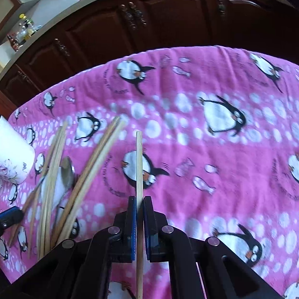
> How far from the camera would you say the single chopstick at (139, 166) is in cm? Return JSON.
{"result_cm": 14.1}
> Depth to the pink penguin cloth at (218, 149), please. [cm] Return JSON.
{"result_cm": 14.1}
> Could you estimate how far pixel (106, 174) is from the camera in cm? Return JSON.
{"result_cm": 16.2}
